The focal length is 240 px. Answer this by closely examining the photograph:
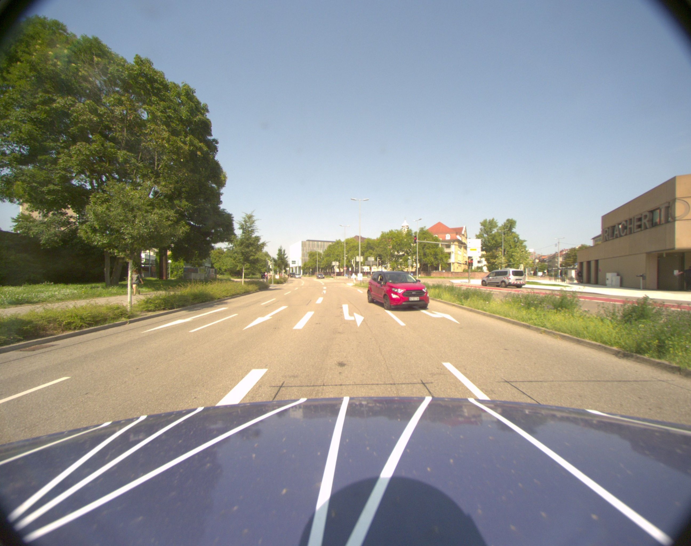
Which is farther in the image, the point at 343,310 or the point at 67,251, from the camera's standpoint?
the point at 67,251

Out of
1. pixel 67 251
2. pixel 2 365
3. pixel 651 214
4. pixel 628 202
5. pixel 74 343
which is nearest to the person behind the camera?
pixel 2 365

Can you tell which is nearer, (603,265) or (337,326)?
(337,326)

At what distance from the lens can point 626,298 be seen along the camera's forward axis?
1512cm

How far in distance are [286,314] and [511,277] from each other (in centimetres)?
2151

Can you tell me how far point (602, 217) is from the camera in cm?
2611

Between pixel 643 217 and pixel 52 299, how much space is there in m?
39.4

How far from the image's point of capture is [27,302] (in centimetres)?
1095

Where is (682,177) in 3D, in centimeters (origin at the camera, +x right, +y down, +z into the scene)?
(2137, -624, 1547)

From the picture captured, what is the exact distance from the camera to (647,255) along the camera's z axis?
18621 mm

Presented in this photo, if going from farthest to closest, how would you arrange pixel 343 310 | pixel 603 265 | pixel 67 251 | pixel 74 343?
1. pixel 603 265
2. pixel 67 251
3. pixel 343 310
4. pixel 74 343

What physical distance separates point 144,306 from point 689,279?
32718 millimetres

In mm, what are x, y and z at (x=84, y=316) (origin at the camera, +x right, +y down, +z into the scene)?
(-7782, 1218, 7188)

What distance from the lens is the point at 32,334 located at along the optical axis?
6.03 metres

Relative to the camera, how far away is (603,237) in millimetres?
26079

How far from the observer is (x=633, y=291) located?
58.4ft

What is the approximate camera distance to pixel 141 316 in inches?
387

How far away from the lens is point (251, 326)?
26.5ft

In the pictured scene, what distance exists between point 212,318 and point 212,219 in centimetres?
1538

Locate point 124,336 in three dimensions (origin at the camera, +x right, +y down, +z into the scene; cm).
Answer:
(-655, 178, 714)

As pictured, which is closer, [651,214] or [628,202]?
[651,214]

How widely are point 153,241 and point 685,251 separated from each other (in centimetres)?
3140

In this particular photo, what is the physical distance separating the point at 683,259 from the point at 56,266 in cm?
5098
